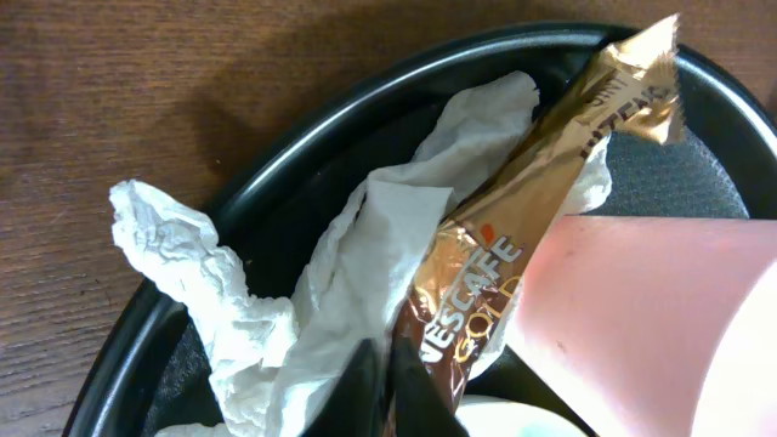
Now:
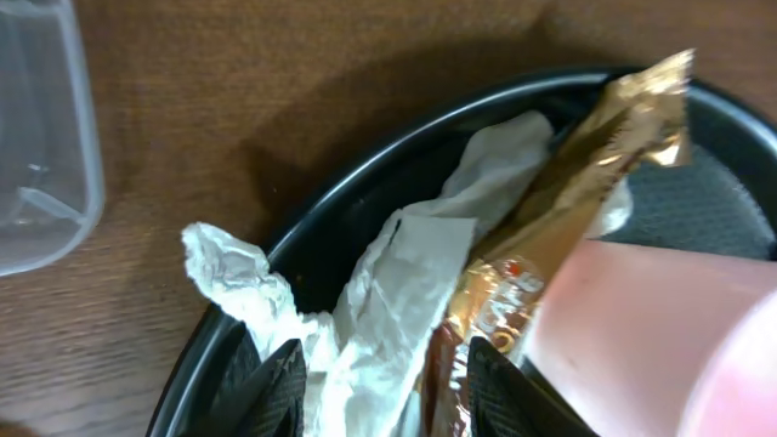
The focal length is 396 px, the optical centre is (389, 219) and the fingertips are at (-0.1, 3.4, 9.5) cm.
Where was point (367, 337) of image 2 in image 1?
[329, 323]
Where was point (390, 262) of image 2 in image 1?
[355, 238]
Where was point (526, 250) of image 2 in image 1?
[502, 211]
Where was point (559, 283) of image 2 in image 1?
[540, 256]
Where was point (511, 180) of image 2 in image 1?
[491, 148]
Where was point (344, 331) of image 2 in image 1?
[304, 320]
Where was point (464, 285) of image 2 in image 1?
[432, 251]
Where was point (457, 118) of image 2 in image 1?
[429, 74]
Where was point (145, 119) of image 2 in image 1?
[50, 74]
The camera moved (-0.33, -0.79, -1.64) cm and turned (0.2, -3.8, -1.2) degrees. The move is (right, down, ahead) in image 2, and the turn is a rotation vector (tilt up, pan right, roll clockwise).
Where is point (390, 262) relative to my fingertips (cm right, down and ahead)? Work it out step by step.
Same point in image 1: (355, 238)
Lens distortion: small
Without the rotation = (355, 238) rotated by (-0.2, 3.8, 1.2) degrees = (381, 239)
Parallax in y = 239 - 262 = -23 px
Pixels from centre = 239 - 219 = 20 px
Depth = (focal length * move down - pixels from centre * move ahead) / parallax = (396 * (-0.79) - 20 * (-1.64)) / (-23) = (-312.84 - (-32.8)) / (-23) = -280.04 / (-23) = 12.2 cm
Right of the camera = (x - centre x) * depth / focal length = (390 - 389) * 12.2 / 396 = 0.0 cm
Down from the camera = (y - centre y) * depth / focal length = (262 - 219) * 12.2 / 396 = 1.3 cm
From the fingertips = (right, down, depth) - fingertips = (0.0, 1.3, 12.2) - (-0.1, 3.4, 9.5) = (0.1, -2.1, 2.7) cm
Between the fingers? no
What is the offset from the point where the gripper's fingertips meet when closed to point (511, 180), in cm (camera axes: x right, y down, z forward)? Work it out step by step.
Same point in image 1: (491, 148)
Lens distortion: small
Without the rotation = (491, 148) rotated by (-0.2, 3.8, 1.2) degrees = (521, 151)
Parallax in y = 151 - 180 = -29 px
Pixels from centre = 151 - 219 = -68 px
Depth = (focal length * move down - pixels from centre * move ahead) / parallax = (396 * (-0.79) - (-68) * (-1.64)) / (-29) = (-312.84 - 111.52) / (-29) = -424.36 / (-29) = 14.6 cm
Right of the camera = (x - centre x) * depth / focal length = (511 - 389) * 14.6 / 396 = 4.5 cm
Down from the camera = (y - centre y) * depth / focal length = (180 - 219) * 14.6 / 396 = -1.4 cm
From the fingertips = (right, down, depth) - fingertips = (4.5, -1.4, 14.6) - (-0.1, 3.4, 9.5) = (4.6, -4.8, 5.1) cm
Between the fingers? no
